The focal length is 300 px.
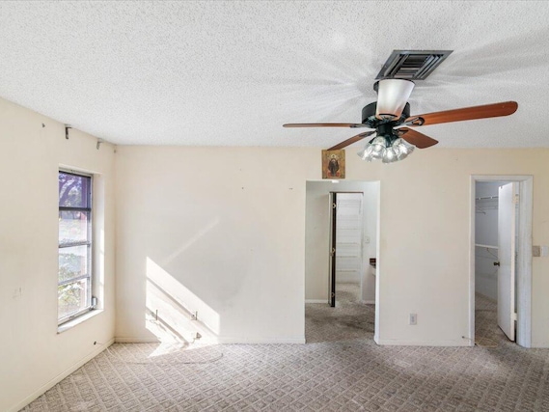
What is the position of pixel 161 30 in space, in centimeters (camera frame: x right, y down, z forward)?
(-52, -82, 143)

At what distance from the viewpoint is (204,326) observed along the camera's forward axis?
3775 mm

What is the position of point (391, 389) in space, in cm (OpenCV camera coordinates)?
(108, 170, 273)

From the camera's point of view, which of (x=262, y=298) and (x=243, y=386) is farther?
(x=262, y=298)

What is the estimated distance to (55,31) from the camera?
4.79 feet

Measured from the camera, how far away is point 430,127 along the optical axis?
2.82 m

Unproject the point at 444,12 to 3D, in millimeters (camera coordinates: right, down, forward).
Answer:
(708, -808, 1219)

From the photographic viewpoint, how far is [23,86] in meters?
2.12

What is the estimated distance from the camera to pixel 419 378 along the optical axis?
2904mm

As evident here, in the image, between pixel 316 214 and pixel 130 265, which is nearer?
pixel 130 265

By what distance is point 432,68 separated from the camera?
1602mm

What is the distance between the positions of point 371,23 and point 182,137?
2.55 metres

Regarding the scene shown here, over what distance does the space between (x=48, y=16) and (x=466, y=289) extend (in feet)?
14.5

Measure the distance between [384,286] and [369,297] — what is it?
189cm

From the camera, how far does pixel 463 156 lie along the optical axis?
3.64 m

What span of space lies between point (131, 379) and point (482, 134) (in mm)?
4272

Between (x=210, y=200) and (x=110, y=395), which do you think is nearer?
(x=110, y=395)

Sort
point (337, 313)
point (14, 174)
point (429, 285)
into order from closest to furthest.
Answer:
point (14, 174) → point (429, 285) → point (337, 313)

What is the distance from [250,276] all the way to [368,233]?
267 cm

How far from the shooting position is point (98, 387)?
285cm

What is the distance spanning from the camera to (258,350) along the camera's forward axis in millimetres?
3555

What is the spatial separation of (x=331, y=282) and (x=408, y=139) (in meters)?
3.63

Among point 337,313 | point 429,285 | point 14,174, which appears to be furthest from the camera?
point 337,313
